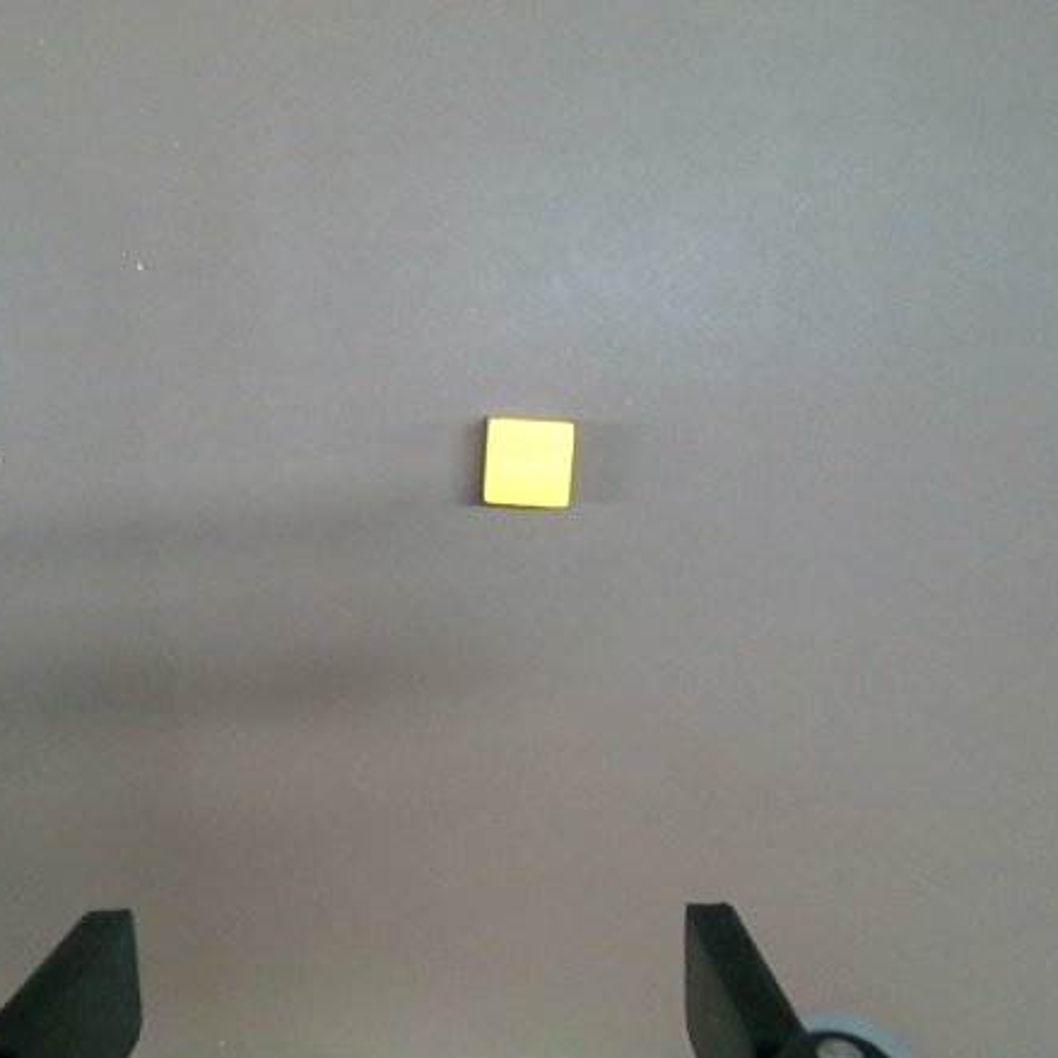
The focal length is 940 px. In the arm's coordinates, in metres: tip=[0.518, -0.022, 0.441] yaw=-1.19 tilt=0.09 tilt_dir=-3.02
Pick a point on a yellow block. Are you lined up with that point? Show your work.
Yellow block: pixel (529, 451)
Going straight down, the gripper lands at: (465, 532)
Offset right in the picture ~ 0.039 m
Offset up in the picture ~ 0.053 m
Picture right, in the arm's axes = (cos(yaw), sin(yaw)) = (cos(-1.19), sin(-1.19)) = (0.372, -0.928)
Picture up, in the arm's axes = (-sin(yaw), cos(yaw)) = (0.928, 0.372)
Move = offset right * picture right + offset up * picture up = 0.039 * (0.372, -0.928) + 0.053 * (0.928, 0.372) = (0.064, -0.016) m
Goal = tip + move = (0.518, -0.022) + (0.064, -0.016) = (0.582, -0.038) m
Length of the move = sqrt(0.064**2 + (-0.016)**2) = 0.066 m
Lined up (within 0.02 m)? 0.066 >= 0.02, so no
